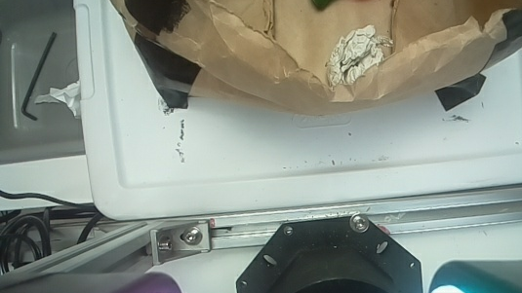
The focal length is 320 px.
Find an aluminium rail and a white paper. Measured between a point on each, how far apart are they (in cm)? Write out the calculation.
Aluminium rail: at (467, 209), depth ≈ 29.0 cm
White paper: at (355, 54), depth ≈ 26.9 cm
Gap across the image ≈ 17.1 cm
Depth gap = 29.0 − 26.9 = 2.1 cm
Total distance = √(gap across the image² + depth gap²) = √(17.1² + 2.1²) = 17.2 cm
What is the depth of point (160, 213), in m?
0.30
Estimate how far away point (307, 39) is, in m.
0.28
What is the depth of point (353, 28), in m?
0.28
